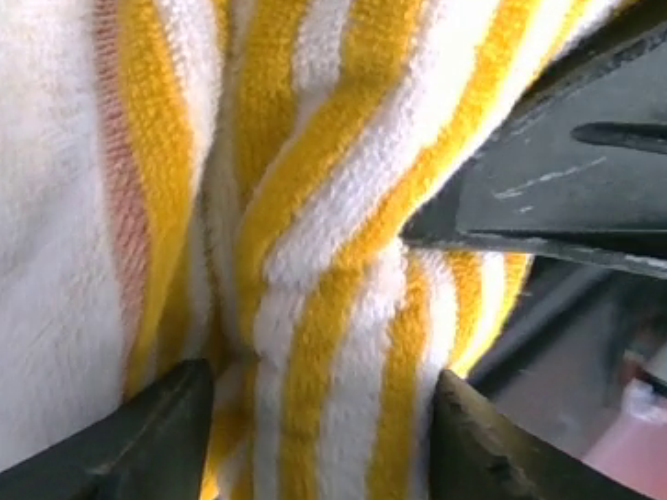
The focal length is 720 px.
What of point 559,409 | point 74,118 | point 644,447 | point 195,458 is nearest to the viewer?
point 74,118

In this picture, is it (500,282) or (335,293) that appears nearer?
(335,293)

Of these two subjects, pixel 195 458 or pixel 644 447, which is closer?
pixel 195 458

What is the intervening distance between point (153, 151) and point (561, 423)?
32.8 cm

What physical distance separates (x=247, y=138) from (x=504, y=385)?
0.743 feet

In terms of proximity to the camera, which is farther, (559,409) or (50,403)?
(559,409)

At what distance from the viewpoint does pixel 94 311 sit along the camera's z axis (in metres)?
0.115

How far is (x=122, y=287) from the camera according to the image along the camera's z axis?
0.117m

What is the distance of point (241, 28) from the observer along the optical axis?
0.354 ft

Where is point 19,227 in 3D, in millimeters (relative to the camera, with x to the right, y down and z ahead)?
(-46, -3, 103)

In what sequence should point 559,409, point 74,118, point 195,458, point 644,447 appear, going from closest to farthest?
point 74,118 → point 195,458 → point 559,409 → point 644,447

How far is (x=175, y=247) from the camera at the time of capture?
0.400ft

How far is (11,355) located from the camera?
10.9cm

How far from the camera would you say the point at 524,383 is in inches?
12.75

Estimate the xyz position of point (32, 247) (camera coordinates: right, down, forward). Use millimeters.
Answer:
(-45, 0, 107)

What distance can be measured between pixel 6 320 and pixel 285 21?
0.061 meters

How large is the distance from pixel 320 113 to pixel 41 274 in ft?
0.160

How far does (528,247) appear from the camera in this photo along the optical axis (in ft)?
0.425

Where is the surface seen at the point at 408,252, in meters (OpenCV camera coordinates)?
(0.013, 0.001, 0.123)

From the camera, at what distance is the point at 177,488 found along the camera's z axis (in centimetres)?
11.6

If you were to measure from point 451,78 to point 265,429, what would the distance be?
69mm

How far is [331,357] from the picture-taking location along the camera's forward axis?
0.122 metres

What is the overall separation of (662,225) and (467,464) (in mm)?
65
